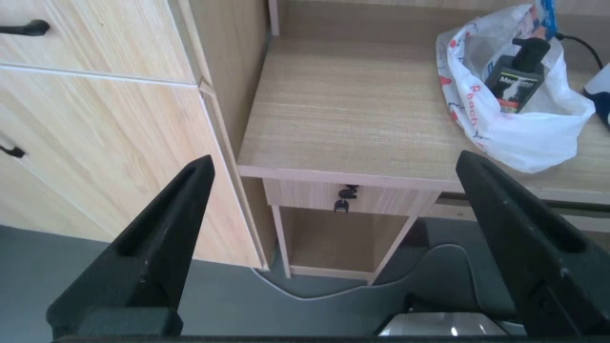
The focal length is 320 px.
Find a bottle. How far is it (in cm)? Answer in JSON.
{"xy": [516, 79], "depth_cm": 44.6}
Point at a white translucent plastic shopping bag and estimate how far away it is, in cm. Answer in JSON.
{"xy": [528, 138], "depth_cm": 41.2}
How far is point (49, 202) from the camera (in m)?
0.78
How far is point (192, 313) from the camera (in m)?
1.01
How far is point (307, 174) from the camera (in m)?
0.46
